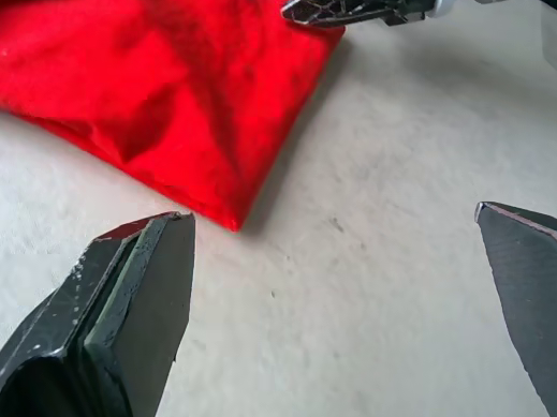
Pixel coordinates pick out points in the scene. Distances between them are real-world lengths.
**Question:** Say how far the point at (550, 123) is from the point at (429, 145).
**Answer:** 13.6 centimeters

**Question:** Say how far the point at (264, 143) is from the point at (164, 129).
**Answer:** 4.9 centimeters

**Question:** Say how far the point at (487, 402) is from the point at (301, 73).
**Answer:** 19.3 centimeters

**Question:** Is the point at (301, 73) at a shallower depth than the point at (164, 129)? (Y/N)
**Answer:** N

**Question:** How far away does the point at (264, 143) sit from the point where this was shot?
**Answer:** 21.2 centimeters

